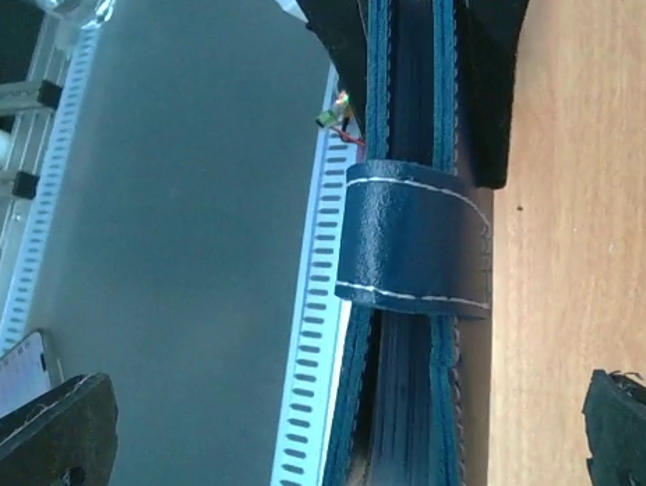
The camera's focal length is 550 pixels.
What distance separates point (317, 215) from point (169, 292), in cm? 16.4 cm.
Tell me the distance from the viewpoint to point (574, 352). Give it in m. 0.342 m.
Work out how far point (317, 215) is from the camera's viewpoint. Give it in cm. 45.3 cm.
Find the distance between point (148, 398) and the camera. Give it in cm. 50.1 cm.
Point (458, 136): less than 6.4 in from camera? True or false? True.
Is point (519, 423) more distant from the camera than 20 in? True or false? False.
